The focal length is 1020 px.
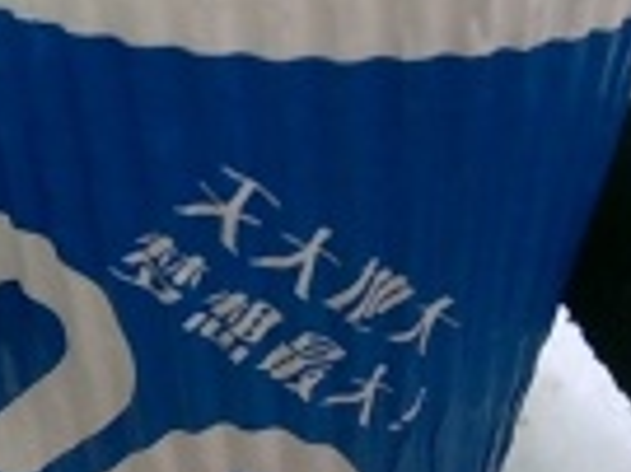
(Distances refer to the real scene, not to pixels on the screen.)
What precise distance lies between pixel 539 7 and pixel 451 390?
0.033m

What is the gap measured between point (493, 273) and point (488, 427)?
20mm

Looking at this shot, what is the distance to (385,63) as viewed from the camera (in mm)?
66

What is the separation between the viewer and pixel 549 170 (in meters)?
0.081

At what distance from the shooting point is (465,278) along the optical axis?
0.264 feet

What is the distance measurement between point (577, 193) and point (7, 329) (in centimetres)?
4.8

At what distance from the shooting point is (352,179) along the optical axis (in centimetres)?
7.1

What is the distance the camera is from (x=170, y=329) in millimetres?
77

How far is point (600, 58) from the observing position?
77 millimetres

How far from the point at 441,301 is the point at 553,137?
15 mm

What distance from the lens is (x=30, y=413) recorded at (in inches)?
3.37

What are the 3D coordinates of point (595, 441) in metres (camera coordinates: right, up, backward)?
(0.049, -0.037, -0.194)

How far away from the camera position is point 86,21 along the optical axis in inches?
2.54

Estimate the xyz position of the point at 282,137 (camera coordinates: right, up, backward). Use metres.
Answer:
(-0.002, 0.007, -0.068)
